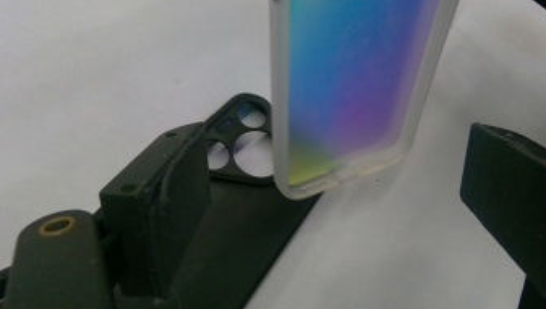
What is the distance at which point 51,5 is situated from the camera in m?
0.224

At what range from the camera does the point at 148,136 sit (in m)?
0.200

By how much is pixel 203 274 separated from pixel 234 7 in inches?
7.56

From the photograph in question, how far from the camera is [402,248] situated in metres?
0.207

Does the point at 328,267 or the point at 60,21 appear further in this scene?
the point at 60,21

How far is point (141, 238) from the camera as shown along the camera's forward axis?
68 mm

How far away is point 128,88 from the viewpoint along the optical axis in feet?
0.691

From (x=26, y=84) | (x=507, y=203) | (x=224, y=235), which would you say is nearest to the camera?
(x=507, y=203)

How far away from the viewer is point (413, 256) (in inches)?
8.12

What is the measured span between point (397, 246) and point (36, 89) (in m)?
0.221

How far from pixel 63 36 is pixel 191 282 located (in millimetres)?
165

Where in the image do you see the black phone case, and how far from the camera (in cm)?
(242, 188), 18.8 cm

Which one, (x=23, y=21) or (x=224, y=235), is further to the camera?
(x=23, y=21)

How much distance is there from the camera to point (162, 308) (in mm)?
155

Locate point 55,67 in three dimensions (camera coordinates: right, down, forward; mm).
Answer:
(-123, -50, 206)

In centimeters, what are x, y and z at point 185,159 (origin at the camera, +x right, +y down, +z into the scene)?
(-2.0, 0.1, 8.4)

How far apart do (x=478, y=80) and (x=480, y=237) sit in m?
0.150

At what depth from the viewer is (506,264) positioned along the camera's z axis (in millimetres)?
220
